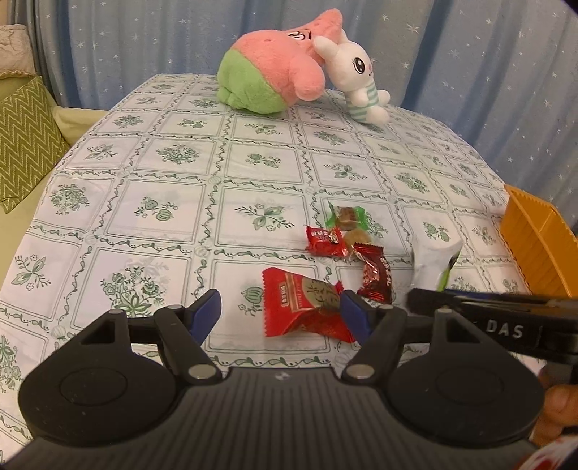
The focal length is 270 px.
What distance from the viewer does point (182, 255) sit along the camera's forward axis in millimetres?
197

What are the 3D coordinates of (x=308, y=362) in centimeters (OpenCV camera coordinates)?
(1.7, 8.6, 16.0)

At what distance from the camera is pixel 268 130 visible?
354mm

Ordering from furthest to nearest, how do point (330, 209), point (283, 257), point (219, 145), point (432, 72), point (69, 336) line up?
point (432, 72), point (219, 145), point (330, 209), point (283, 257), point (69, 336)

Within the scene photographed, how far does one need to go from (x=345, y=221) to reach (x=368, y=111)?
275 millimetres

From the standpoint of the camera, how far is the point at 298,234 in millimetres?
235

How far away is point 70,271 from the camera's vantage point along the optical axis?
6.35 inches

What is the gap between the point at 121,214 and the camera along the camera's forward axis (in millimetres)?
211

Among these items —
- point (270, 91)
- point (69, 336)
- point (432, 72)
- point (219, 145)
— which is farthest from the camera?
point (432, 72)

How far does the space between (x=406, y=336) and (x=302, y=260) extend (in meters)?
0.136

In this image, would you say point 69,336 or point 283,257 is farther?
point 283,257

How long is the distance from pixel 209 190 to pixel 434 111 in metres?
0.731

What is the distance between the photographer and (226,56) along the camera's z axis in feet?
1.114

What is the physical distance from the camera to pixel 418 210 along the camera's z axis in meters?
0.293

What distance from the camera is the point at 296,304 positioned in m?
0.152

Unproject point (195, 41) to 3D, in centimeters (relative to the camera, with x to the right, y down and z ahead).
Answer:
(-24.9, -53.8, 61.2)

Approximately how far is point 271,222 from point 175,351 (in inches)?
6.93

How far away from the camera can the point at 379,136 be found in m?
0.420

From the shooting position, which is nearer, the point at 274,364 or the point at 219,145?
the point at 274,364

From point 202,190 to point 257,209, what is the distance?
0.056m

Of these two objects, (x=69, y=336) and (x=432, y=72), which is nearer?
(x=69, y=336)

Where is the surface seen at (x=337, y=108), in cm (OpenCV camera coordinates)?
(10.8, -23.2, 47.7)

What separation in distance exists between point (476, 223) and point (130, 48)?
102.5cm
